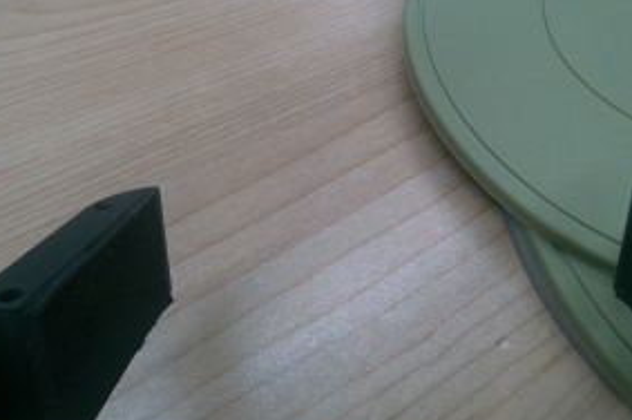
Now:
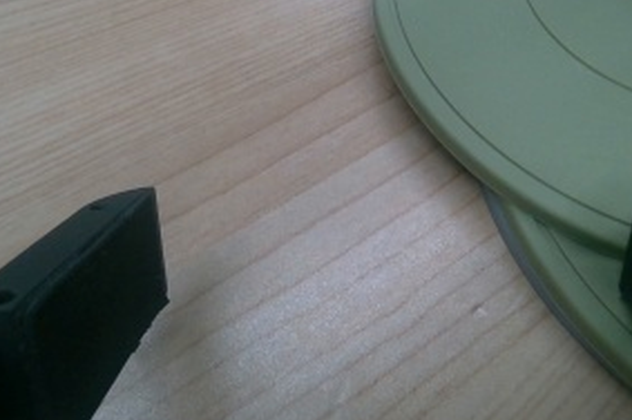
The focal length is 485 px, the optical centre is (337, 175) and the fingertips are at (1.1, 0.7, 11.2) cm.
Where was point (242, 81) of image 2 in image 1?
[277, 113]
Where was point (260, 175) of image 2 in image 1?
[295, 204]
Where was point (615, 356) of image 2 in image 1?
[628, 385]
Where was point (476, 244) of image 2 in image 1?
[501, 278]
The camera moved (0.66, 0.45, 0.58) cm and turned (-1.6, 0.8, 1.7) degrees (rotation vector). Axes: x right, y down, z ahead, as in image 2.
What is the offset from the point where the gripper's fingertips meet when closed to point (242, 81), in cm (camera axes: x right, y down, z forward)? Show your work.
Match in image 1: (277, 113)
Lens distortion: small
With the camera's turn undone = (277, 113) rotated by (1.6, -0.8, -1.7) degrees = (268, 101)
Disparity in x = 268 - 242 = 26 px
Pixels from centre = 268 - 337 = -69 px
Depth = (focal length × move right - pixels from centre × move ahead) / disparity = (485 × 0.66 - (-69) × 0.58) / 26 = (320.1 - (-40.02)) / 26 = 360.12 / 26 = 13.9 cm
Right of the camera = (x - centre x) × depth / focal length = (242 - 337) × 13.9 / 485 = -2.7 cm
Down from the camera = (y - centre y) × depth / focal length = (81 - 175) × 13.9 / 485 = -2.7 cm
From the fingertips = (right, down, depth) - fingertips = (-2.7, -2.7, 13.9) - (1.1, 0.7, 11.2) = (-3.8, -3.4, 2.7) cm
Between the fingers? no
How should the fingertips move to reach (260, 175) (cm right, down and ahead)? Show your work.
Match in image 1: (295, 204)
Lens distortion: small
With the camera's turn undone = (295, 204) rotated by (1.6, -0.8, -1.7) degrees = (289, 192)
Disparity in x = 289 - 260 = 29 px
Pixels from centre = 289 - 337 = -48 px
Depth = (focal length × move right - pixels from centre × move ahead) / disparity = (485 × 0.66 - (-48) × 0.58) / 29 = (320.1 - (-27.84)) / 29 = 347.94 / 29 = 12.0 cm
Right of the camera = (x - centre x) × depth / focal length = (260 - 337) × 12.0 / 485 = -1.9 cm
Down from the camera = (y - centre y) × depth / focal length = (175 - 175) × 12.0 / 485 = 0.0 cm
From the fingertips = (right, down, depth) - fingertips = (-1.9, 0.0, 12.0) - (1.1, 0.7, 11.2) = (-3.0, -0.7, 0.8) cm
Between the fingers? maybe
